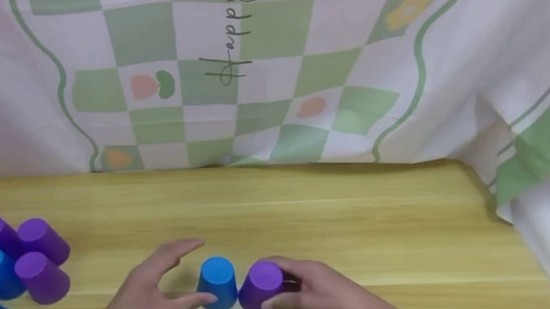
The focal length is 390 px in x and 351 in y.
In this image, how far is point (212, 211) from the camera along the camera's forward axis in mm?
659

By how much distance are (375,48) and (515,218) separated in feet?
1.26

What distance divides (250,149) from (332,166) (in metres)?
0.16

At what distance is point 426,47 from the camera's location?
592 mm

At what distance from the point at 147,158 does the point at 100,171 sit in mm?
117

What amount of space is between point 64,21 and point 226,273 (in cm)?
41.0

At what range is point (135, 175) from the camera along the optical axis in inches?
28.14

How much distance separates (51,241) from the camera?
0.52 meters

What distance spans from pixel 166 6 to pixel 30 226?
1.278 feet

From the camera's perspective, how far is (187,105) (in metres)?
0.60

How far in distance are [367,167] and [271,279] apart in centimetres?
36.4

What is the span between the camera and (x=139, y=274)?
417 millimetres

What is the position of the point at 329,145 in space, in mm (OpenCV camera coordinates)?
(89, -16, 702)

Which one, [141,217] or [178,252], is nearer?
[178,252]

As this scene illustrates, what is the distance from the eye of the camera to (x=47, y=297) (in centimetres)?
49.1

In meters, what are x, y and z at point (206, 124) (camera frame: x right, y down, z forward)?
(-0.111, -0.056, 0.630)

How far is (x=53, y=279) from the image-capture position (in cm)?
49.5

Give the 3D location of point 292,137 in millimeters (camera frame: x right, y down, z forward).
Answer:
(28, -32, 703)

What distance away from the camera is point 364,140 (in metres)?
0.69
